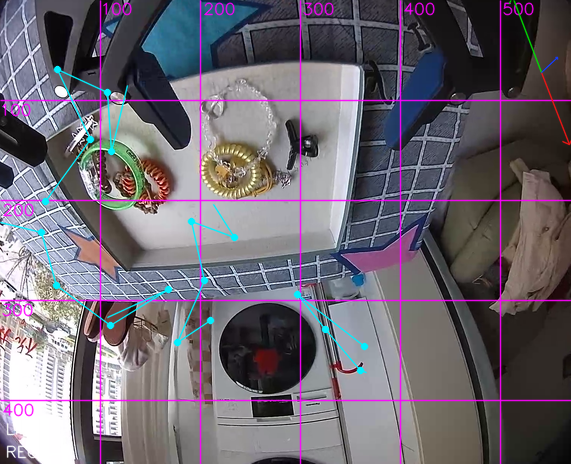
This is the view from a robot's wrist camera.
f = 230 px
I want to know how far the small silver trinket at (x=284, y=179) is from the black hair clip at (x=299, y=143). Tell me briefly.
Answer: About 47 millimeters, straight-line.
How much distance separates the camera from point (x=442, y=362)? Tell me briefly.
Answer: About 626 millimeters from the camera.
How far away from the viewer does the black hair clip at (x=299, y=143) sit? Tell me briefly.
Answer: 183 millimeters or so.
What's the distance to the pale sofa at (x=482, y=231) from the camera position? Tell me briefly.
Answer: The depth is 589 millimeters.
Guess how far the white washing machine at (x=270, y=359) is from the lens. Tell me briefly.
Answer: Approximately 1021 millimeters.
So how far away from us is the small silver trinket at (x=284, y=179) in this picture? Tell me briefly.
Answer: Roughly 223 millimeters from the viewpoint.
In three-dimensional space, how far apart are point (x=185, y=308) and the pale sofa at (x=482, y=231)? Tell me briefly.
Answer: Looks like 1570 millimeters.
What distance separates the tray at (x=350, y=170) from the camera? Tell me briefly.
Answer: It's 195 millimeters away.
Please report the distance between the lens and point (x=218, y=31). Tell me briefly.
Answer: Estimated at 117 millimeters.
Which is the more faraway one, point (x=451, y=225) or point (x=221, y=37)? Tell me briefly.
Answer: Point (x=451, y=225) is more distant.
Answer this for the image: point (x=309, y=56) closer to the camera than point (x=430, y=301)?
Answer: yes
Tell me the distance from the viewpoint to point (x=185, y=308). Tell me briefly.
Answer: It's roughly 1322 millimeters from the lens.
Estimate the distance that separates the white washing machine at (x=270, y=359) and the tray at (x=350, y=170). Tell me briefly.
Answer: About 1079 millimeters apart.
